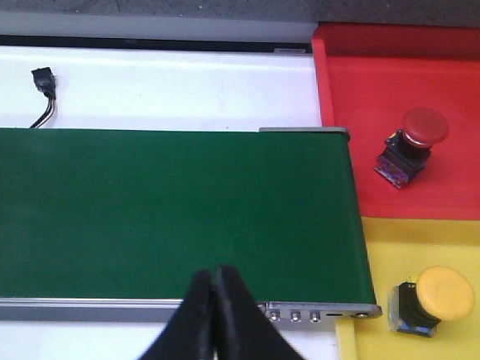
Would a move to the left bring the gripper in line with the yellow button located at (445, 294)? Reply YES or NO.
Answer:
NO
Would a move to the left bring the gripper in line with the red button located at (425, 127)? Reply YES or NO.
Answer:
NO
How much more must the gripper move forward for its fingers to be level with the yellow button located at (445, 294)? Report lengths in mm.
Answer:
approx. 138 mm
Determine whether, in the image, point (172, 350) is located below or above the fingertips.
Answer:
below
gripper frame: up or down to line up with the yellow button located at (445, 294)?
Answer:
down
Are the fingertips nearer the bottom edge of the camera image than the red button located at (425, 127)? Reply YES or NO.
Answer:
YES
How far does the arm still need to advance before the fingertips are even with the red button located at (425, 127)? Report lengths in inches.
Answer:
approx. 9.7 in
